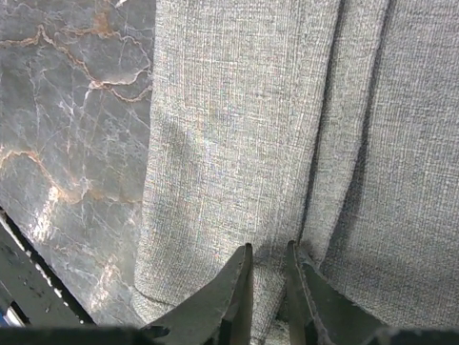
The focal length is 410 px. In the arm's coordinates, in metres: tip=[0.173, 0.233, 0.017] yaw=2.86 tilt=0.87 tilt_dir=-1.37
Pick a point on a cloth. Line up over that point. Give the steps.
Cloth: at (423, 122)
Spot straight below the gripper: (275, 251)
Offset right in the image ≈ 0.050 m
Offset up in the image ≈ 0.046 m
Image right, in the arm's axes = (cos(yaw), sin(yaw)) = (cos(2.86), sin(2.86)) = (-0.961, 0.278)
Image up, in the arm's axes = (-sin(yaw), cos(yaw)) = (-0.278, -0.961)
Move = offset right * image right + offset up * image up = 0.050 * (-0.961, 0.278) + 0.046 * (-0.278, -0.961) = (-0.061, -0.030) m
Goal = tip + move = (0.173, 0.233) + (-0.061, -0.030) = (0.112, 0.203) m
Distance to move = sqrt((-0.061)^2 + (-0.030)^2) = 0.068 m
Already lined up (within 0.02 m)? 0.068 >= 0.02, so no
